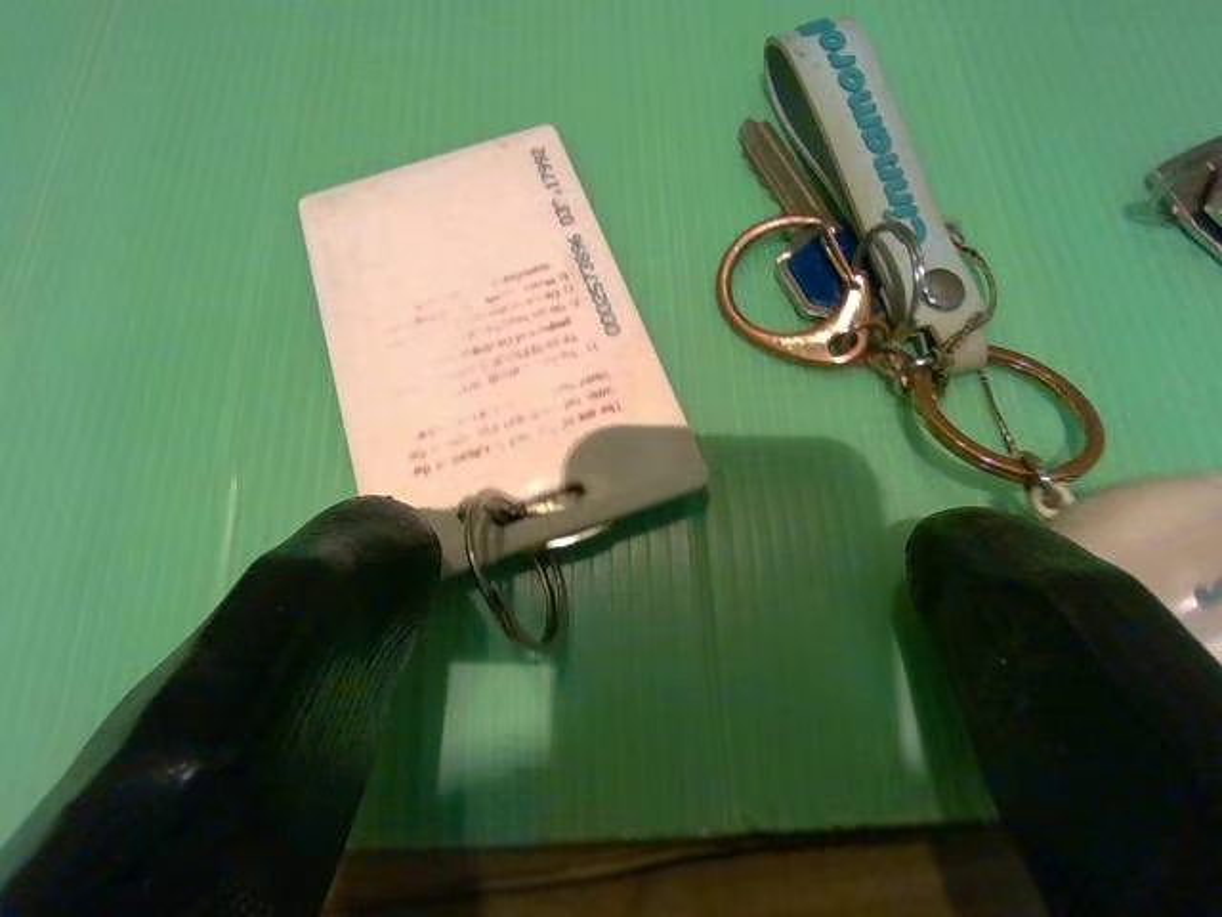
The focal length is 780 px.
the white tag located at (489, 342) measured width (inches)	1.8
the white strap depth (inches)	4.6
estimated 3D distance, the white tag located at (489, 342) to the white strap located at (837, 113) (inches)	2.5
